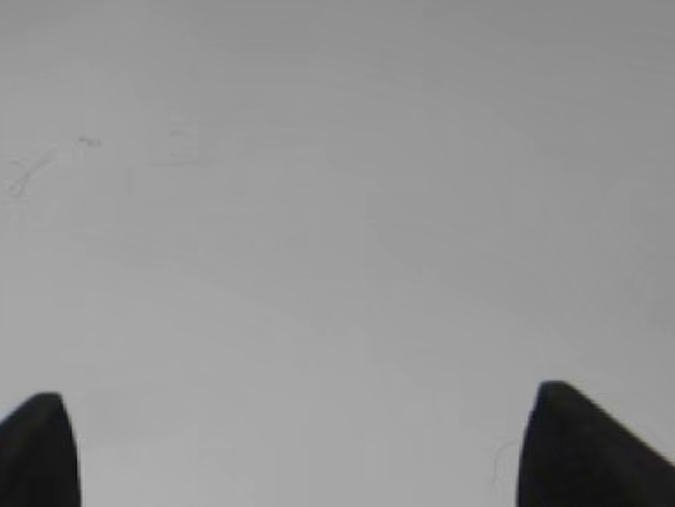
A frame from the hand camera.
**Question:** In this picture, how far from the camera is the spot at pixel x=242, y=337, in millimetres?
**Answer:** Close to 368 millimetres.

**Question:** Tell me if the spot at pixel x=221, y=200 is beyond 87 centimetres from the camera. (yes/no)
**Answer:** No

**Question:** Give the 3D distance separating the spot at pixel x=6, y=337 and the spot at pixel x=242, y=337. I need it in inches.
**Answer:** About 3.9 inches, straight-line.

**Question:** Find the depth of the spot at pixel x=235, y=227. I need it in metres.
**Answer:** 0.408 metres, roughly.

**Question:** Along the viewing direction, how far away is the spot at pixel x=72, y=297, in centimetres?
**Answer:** That's 37.6 centimetres.

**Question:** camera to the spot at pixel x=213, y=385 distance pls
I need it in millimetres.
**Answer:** Somewhere near 353 millimetres.

